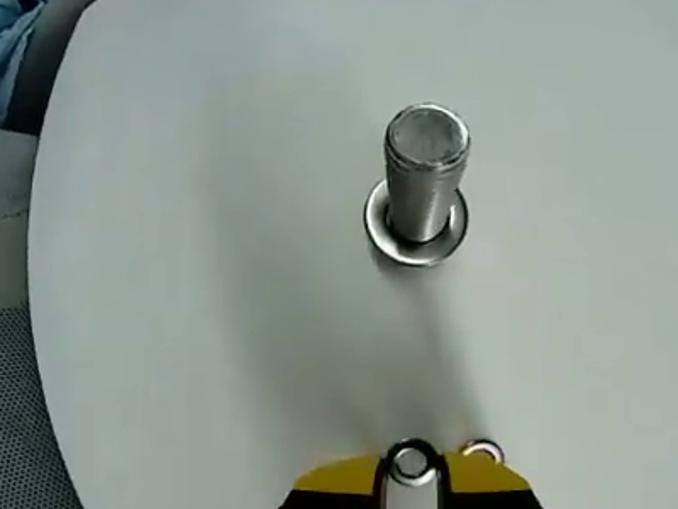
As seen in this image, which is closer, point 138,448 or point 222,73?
point 138,448

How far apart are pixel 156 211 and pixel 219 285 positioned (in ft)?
0.182

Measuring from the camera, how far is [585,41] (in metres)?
0.153

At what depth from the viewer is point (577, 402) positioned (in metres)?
0.108

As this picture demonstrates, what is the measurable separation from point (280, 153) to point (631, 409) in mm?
190

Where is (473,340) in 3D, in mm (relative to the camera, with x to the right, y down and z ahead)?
(49, 31, 122)

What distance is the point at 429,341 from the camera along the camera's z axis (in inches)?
4.90

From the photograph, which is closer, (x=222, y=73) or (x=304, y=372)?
(x=304, y=372)

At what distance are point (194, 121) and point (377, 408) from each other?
6.45 inches

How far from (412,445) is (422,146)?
99 mm

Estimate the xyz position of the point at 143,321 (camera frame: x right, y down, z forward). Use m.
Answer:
(-0.092, 0.027, 0.146)

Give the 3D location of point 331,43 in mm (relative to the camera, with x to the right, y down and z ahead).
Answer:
(-9, -115, 171)

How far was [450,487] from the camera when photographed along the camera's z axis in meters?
0.076

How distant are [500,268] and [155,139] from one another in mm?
185

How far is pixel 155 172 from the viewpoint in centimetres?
16.6

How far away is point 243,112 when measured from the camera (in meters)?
0.166

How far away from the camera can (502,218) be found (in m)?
0.132

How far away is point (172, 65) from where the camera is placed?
19.0 centimetres

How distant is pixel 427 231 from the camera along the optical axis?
11.0cm

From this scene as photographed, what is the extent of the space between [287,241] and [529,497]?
122 millimetres
